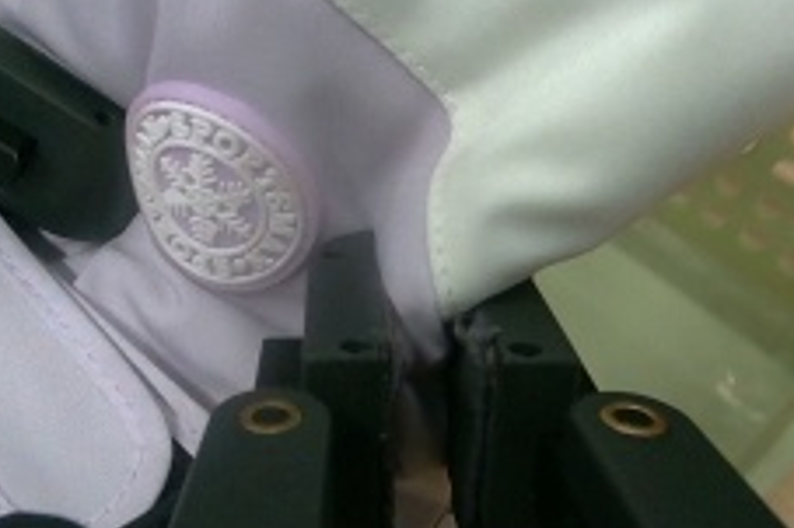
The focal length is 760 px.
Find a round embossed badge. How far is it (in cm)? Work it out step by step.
Position in the image: (222, 194)
Edges: (134, 108), (295, 268)
Apparent size = sqrt((295 - 134)^2 + (268 - 108)^2) = 227 px
Real size: about 2.7 cm
Distance from the camera = focal length * real size / apparent size = 760 * 2.7 / 227 = 9.0 cm
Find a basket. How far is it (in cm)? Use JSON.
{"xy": [736, 309], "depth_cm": 27.9}
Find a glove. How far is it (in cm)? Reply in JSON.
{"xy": [431, 47], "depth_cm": 7.8}
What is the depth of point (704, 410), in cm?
25.7
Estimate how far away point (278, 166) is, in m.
0.088
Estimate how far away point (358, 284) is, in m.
0.087
